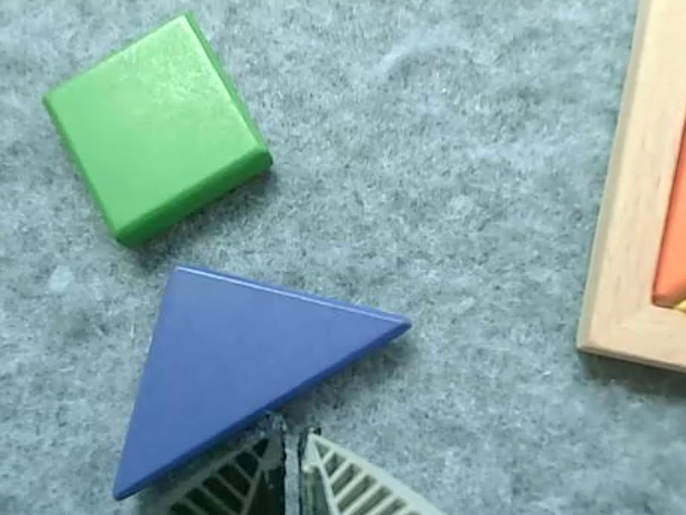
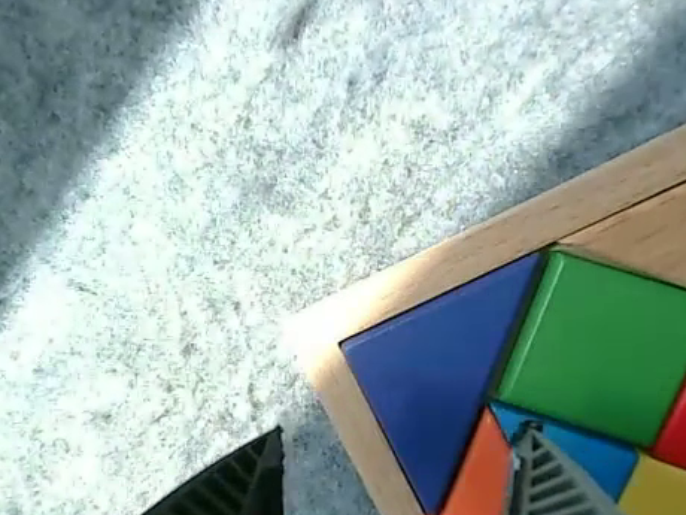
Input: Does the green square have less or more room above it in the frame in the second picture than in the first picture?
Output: more
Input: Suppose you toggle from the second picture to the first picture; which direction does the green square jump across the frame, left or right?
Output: left
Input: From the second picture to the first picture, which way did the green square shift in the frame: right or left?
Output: left
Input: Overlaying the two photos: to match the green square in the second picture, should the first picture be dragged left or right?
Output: right
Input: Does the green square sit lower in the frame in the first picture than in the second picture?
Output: no
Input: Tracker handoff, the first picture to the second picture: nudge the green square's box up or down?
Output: down
